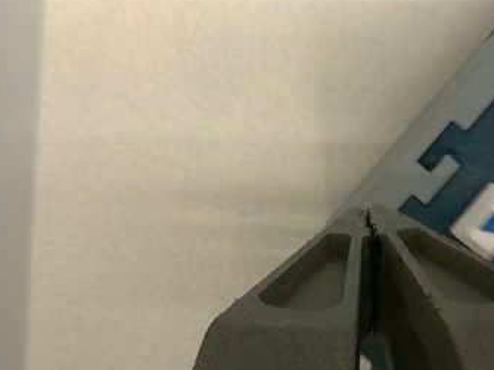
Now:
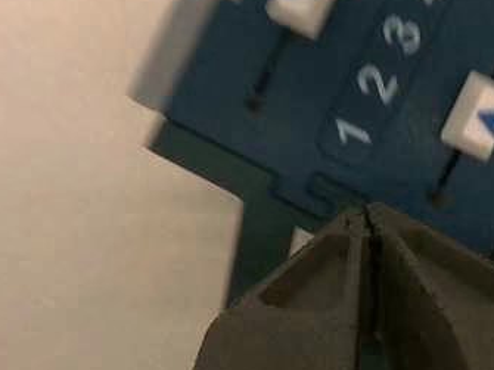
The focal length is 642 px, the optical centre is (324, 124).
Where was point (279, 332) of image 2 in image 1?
on the gripper
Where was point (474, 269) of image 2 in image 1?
on the gripper
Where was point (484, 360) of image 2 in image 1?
on the gripper
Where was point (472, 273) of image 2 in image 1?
on the gripper
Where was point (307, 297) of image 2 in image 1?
on the gripper
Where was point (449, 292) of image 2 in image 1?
on the gripper
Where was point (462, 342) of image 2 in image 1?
on the gripper
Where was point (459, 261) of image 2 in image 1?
on the gripper
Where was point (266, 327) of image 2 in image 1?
on the gripper
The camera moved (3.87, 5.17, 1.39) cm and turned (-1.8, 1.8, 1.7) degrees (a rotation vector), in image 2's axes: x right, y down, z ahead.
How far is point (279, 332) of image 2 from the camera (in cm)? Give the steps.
In image 1: it moves with the camera, so can't triangulate
Depth ≈ 8.0 cm
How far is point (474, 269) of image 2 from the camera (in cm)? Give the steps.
In image 1: it moves with the camera, so can't triangulate
Depth ≈ 10.0 cm
